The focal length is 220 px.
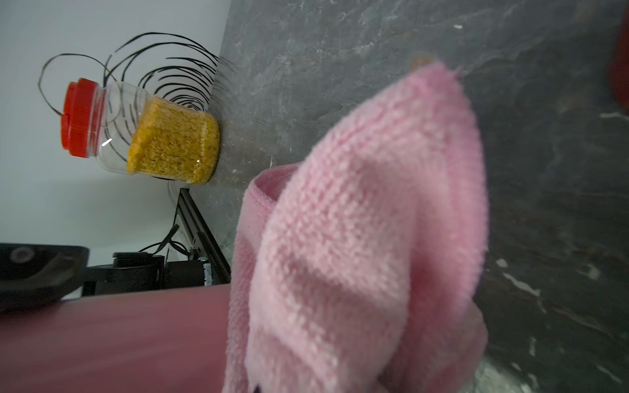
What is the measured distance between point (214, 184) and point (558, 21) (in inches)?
17.21

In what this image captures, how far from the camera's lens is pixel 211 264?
0.359 meters

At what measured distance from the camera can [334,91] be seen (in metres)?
0.209

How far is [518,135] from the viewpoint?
0.110 m

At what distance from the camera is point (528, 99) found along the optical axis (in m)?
0.109

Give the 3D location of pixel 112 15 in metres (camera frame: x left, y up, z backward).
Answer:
(0.376, 0.325, -0.423)

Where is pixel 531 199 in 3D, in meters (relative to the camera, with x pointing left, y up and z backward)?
(-0.106, -0.002, -0.104)

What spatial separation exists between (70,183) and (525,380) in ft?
2.341

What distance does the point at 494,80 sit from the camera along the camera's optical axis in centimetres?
11.9

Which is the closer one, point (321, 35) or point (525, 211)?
point (525, 211)

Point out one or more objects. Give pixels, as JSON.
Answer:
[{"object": "cloth", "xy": [357, 238]}]

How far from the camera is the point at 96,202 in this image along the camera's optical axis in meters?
0.504

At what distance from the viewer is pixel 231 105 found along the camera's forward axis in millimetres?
399

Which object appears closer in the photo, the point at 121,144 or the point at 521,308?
the point at 521,308

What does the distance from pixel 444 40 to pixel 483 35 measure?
0.022 m

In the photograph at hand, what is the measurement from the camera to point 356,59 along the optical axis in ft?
0.633

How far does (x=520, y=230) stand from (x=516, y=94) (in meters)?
0.064

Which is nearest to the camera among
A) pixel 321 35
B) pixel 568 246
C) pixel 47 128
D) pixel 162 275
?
pixel 568 246
